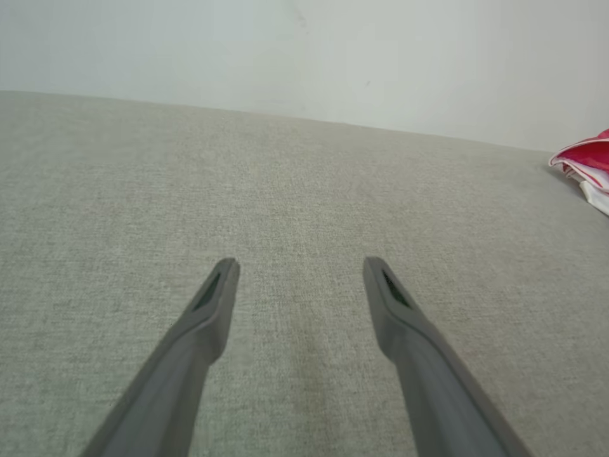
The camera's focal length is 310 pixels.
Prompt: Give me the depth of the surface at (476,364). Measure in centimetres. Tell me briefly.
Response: Looks like 14.8 cm.

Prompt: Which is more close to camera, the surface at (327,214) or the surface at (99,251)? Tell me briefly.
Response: It's the surface at (99,251).

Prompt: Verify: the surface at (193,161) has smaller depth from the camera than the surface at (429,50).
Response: Yes.

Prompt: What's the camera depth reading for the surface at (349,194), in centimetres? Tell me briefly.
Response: I'd estimate 22.4 cm.

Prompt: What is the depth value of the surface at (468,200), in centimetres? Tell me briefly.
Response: 24.8 cm or so.

